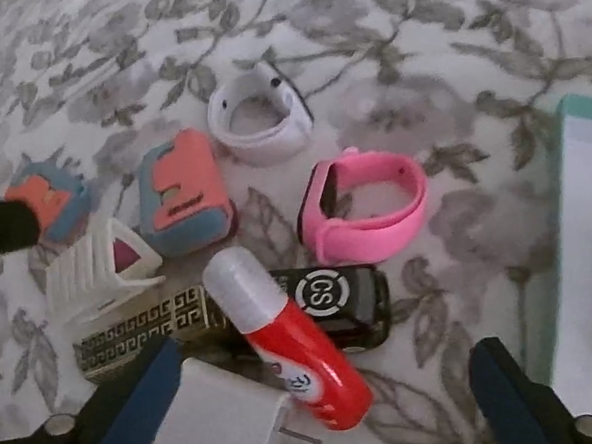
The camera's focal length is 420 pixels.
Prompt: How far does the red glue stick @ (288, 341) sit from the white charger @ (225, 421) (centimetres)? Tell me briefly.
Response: Straight-line distance, the white charger @ (225, 421) to the red glue stick @ (288, 341): 4.1 cm.

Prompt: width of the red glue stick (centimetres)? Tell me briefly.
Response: The breadth of the red glue stick is about 2.0 cm.

